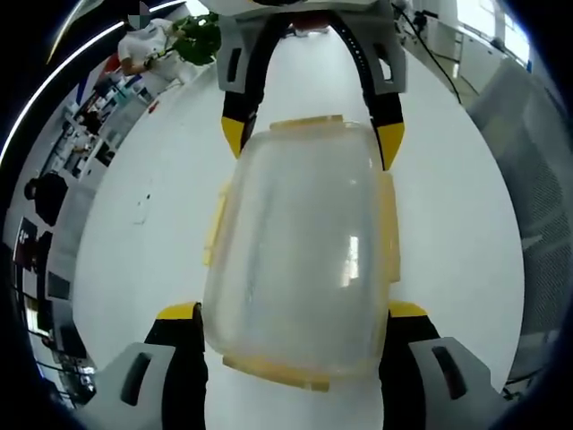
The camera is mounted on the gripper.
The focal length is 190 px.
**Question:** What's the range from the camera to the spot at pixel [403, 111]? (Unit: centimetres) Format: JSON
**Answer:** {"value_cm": 21.6}

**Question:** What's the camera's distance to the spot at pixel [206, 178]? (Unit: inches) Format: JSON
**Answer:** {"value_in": 9.9}

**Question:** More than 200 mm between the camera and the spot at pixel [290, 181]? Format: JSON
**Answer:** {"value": false}

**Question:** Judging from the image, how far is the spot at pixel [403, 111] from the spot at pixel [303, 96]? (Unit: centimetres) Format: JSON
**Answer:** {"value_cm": 16.7}

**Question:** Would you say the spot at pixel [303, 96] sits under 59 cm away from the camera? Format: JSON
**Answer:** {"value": true}

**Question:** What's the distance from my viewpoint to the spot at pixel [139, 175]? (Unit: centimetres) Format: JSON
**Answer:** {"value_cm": 34.4}

